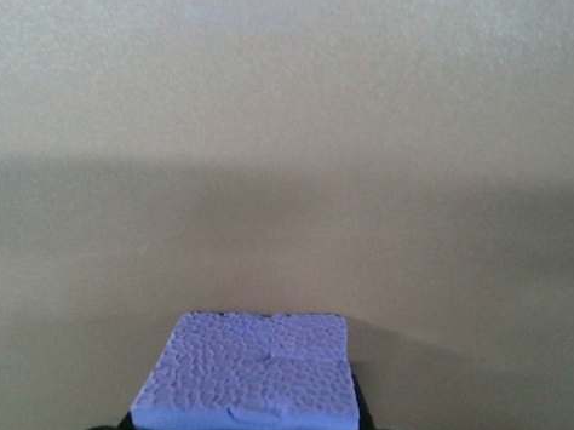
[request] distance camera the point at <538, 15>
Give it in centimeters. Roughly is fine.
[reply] around 14 cm
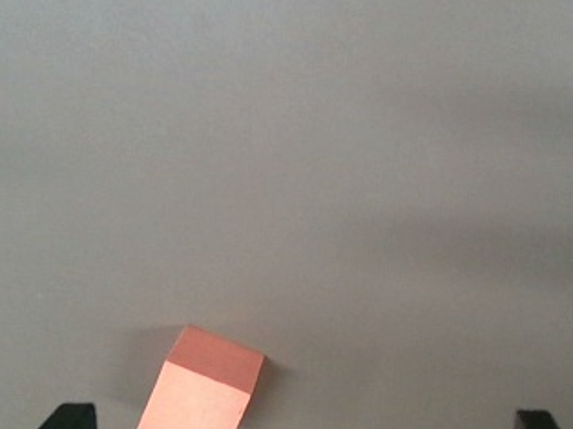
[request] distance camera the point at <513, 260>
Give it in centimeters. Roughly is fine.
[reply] around 50 cm
